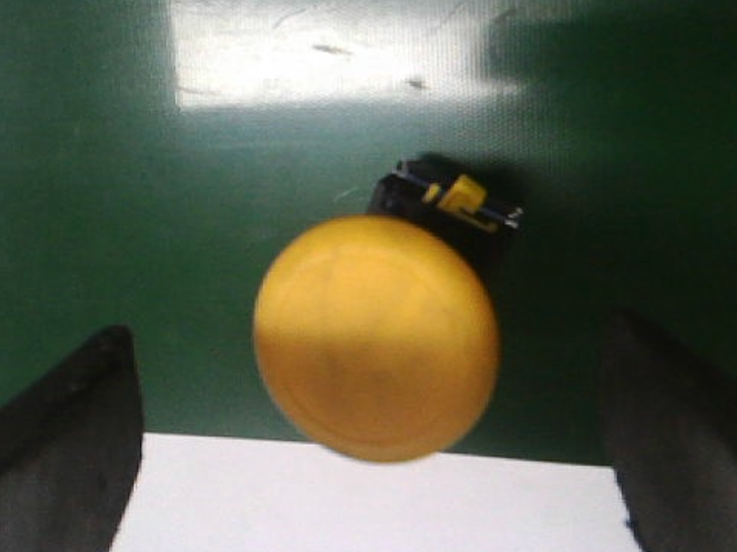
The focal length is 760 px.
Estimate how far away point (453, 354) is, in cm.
11.3
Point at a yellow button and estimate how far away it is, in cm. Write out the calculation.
Pixel: (376, 328)
Opposite edges: (254, 338), (497, 338)
Apparent span = 497 − 254 = 243 px
Real span ≈ 3.9 cm
Depth = focal length × real span ÷ apparent span = 760 × 3.9 ÷ 243 = 12.2 cm
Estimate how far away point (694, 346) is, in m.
0.170
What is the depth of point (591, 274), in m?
0.173
